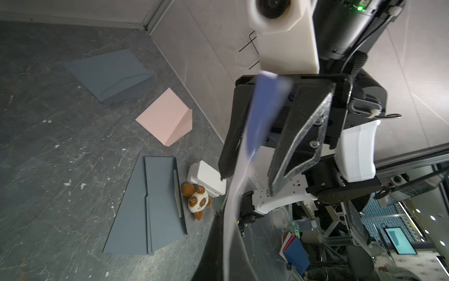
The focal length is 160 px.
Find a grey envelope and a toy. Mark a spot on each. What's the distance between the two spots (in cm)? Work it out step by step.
Grey envelope: pixel (113, 74), depth ≈ 47.3 cm
Toy: pixel (197, 194), depth ≈ 49.7 cm
Gap in the image plane ≈ 42.8 cm
Depth gap = 49.7 - 47.3 = 2.4 cm
Distance = sqrt(gap in the image plane^2 + depth gap^2) = sqrt(42.8^2 + 2.4^2) = 42.9 cm
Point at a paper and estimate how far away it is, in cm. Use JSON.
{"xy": [166, 119], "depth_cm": 56.2}
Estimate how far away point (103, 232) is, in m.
0.324
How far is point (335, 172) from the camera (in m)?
0.364
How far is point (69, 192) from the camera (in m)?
0.307
